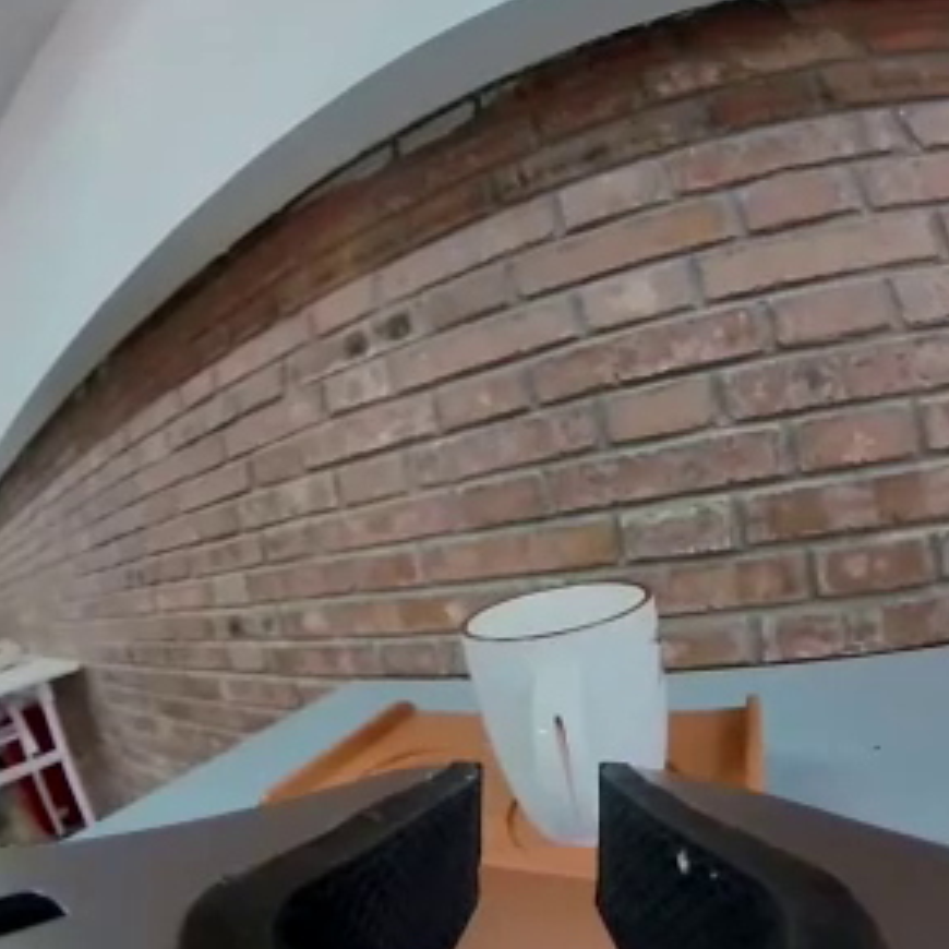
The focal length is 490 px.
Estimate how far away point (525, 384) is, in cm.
50.6
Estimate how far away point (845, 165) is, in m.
0.35
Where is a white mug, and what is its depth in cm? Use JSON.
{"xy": [567, 682], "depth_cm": 15.5}
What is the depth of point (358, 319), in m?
0.58
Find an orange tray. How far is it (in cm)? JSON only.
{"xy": [538, 931], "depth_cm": 15.7}
